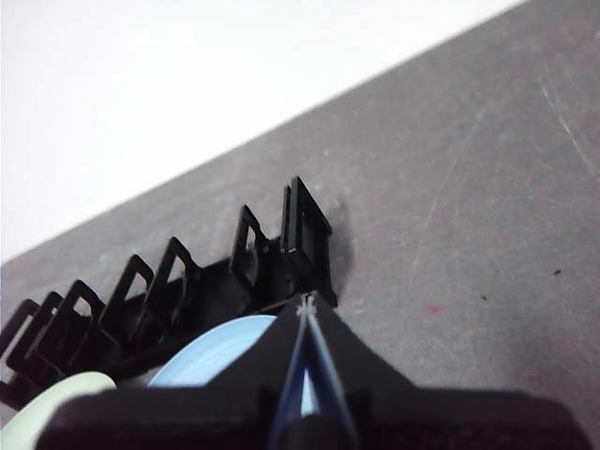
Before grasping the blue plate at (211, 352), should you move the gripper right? no
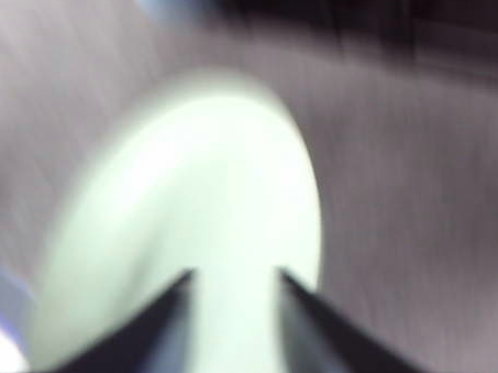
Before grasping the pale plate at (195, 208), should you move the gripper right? no
